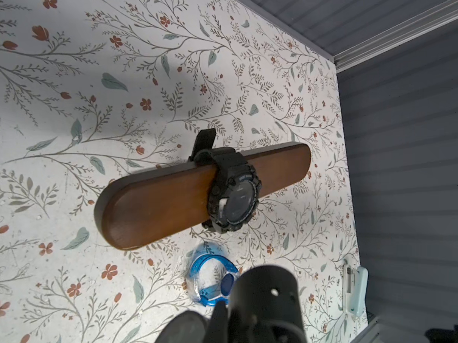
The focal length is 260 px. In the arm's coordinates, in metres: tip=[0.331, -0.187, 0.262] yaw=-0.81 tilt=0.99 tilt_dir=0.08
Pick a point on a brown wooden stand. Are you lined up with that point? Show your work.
Brown wooden stand: at (161, 205)
Going straight down, the gripper lands at: (233, 312)
Error right in the picture ≈ 0.014 m (measured parallel to the ground, though from here the point appears left of the landing spot)
Error up in the picture ≈ 0.045 m
Picture right, in the arm's axes = (cos(yaw), sin(yaw)) = (cos(-0.81), sin(-0.81)) = (0.689, -0.724)
Picture up, in the arm's axes = (-sin(yaw), cos(yaw)) = (0.724, 0.689)
Move = error right × picture right + error up × picture up = 0.014 × (0.689, -0.724) + 0.045 × (0.724, 0.689) = (0.042, 0.021) m
Target = tip + move = (0.331, -0.187) + (0.042, 0.021) = (0.373, -0.166) m
Length of the move = √(0.042² + 0.021²) = 0.047 m
Lined up (within 0.02 m)? 0.047 ≥ 0.02, so no
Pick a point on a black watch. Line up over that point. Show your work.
Black watch: at (233, 193)
Going straight down, the gripper lands at: (233, 312)
Error right in the picture ≈ 0.067 m
Error up in the picture ≈ 0.057 m
Picture right, in the arm's axes = (cos(yaw), sin(yaw)) = (cos(-0.81), sin(-0.81)) = (0.689, -0.724)
Picture up, in the arm's axes = (-sin(yaw), cos(yaw)) = (0.724, 0.689)
Move = error right × picture right + error up × picture up = 0.067 × (0.689, -0.724) + 0.057 × (0.724, 0.689) = (0.087, -0.009) m
Target = tip + move = (0.331, -0.187) + (0.087, -0.009) = (0.418, -0.196) m
Length of the move = √(0.087² + (-0.009)²) = 0.087 m
Already lined up (within 0.02 m)? 0.087 ≥ 0.02, so no
